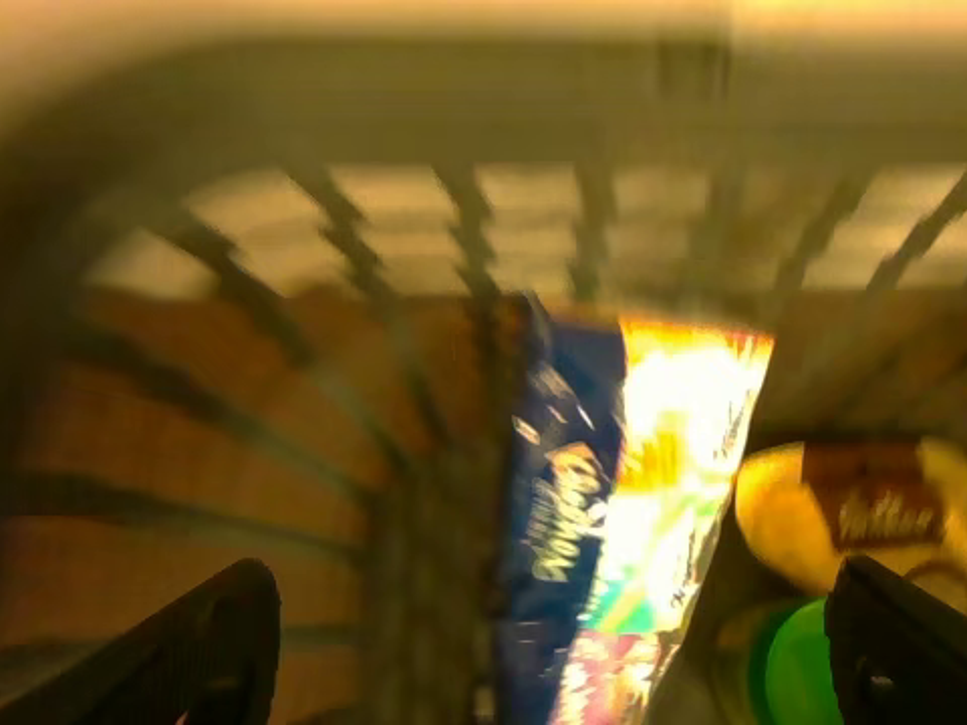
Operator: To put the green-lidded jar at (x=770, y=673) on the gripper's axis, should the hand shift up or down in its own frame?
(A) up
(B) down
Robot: (B)
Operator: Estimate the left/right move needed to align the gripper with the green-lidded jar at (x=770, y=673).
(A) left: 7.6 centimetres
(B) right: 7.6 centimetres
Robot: (B)
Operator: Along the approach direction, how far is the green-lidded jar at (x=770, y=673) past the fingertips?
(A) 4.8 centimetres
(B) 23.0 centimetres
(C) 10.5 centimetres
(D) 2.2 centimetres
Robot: (C)
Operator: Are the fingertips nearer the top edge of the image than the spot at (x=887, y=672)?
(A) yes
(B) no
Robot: (A)
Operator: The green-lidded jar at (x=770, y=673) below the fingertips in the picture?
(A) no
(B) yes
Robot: (B)
